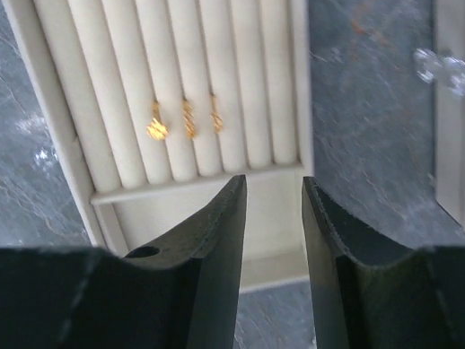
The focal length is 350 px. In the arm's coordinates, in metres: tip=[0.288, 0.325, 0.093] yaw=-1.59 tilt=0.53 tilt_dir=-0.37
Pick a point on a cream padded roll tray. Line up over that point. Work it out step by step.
Cream padded roll tray: at (169, 21)
Going straight down, the gripper lands at: (253, 131)
Gap right in the picture ≈ -0.041 m
Gap up in the picture ≈ 0.062 m
Picture right, in the arm's axes = (cos(yaw), sin(yaw)) = (cos(-1.59), sin(-1.59)) = (-0.019, -1.000)
Picture up, in the arm's axes = (-sin(yaw), cos(yaw)) = (1.000, -0.019)
Move = gap right × picture right + gap up × picture up = -0.041 × (-0.019, -1.000) + 0.062 × (1.000, -0.019) = (0.063, 0.040) m
New position = tip + move = (0.288, 0.325) + (0.063, 0.040) = (0.351, 0.365) m
Distance to move = √(0.063² + 0.040²) = 0.075 m
Already lined up (within 0.02 m)? 0.075 ≥ 0.02, so no
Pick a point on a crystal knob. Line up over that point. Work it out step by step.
Crystal knob: at (460, 77)
Going straight down, the gripper lands at: (253, 131)
Gap right in the picture ≈ 0.100 m
Gap up in the picture ≈ 0.035 m
Picture right, in the arm's axes = (cos(yaw), sin(yaw)) = (cos(-1.59), sin(-1.59)) = (-0.019, -1.000)
Picture up, in the arm's axes = (-sin(yaw), cos(yaw)) = (1.000, -0.019)
Move = gap right × picture right + gap up × picture up = 0.100 × (-0.019, -1.000) + 0.035 × (1.000, -0.019) = (0.033, -0.101) m
New position = tip + move = (0.288, 0.325) + (0.033, -0.101) = (0.321, 0.224) m
Distance to move = √(0.033² + (-0.101)²) = 0.106 m
Already lined up (within 0.02 m)? 0.106 ≥ 0.02, so no
